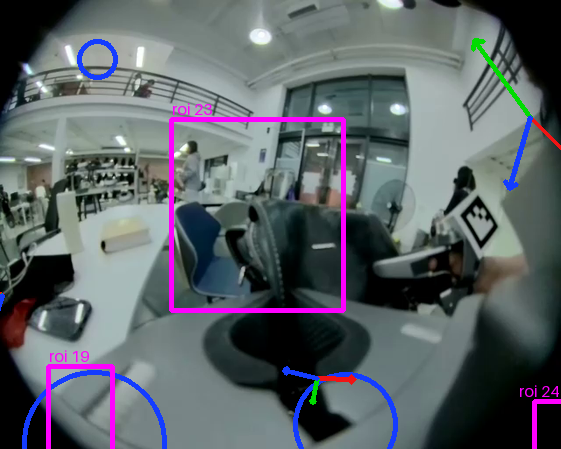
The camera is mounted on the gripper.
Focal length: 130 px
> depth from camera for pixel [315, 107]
3.01 m
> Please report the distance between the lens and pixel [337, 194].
2.99 m
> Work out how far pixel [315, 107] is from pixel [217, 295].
4.65 m
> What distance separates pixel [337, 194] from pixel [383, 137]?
1.68 m
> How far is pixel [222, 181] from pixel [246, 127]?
2.15 m
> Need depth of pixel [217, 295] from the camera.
0.57 m
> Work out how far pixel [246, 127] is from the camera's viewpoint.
4.03 m
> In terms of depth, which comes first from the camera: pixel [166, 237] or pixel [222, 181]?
Pixel [166, 237]
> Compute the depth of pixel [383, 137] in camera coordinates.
2.13 m
